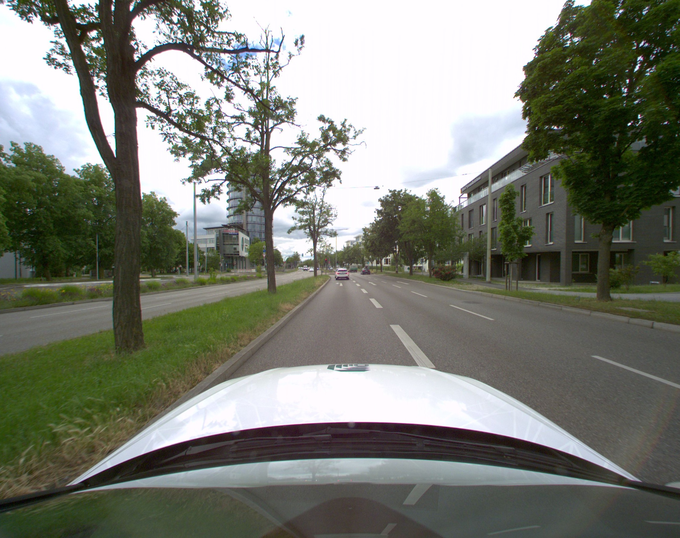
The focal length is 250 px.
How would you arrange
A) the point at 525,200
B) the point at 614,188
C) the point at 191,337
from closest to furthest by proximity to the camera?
the point at 191,337
the point at 614,188
the point at 525,200

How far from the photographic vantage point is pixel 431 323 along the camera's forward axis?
6890mm

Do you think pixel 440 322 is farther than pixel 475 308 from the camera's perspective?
No

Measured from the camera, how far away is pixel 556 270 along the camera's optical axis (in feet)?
77.4

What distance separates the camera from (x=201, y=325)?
614 cm

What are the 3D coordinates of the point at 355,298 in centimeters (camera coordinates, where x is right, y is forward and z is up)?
(53, 1322, -157)

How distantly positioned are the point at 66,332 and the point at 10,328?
2990 millimetres

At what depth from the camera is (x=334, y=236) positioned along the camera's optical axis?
33.6m

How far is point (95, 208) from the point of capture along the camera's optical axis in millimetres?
34728

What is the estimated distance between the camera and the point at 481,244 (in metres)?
29.2

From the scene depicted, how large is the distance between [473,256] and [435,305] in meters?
21.7

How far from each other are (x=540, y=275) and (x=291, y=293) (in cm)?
2574

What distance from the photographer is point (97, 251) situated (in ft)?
111

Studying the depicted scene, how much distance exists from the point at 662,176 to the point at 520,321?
6754 mm

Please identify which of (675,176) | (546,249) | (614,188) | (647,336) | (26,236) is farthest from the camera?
(26,236)

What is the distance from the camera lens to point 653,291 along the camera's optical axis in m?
12.1

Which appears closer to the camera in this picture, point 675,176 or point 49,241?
point 675,176

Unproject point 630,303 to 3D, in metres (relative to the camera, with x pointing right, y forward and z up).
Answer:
(9.02, 8.04, -1.13)

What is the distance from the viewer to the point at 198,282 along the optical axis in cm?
2633

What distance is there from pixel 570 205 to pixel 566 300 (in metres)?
3.66

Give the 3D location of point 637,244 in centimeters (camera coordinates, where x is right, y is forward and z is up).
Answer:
(2272, 1973, 177)

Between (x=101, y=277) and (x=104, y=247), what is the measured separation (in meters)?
4.52

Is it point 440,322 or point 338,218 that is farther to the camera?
point 338,218
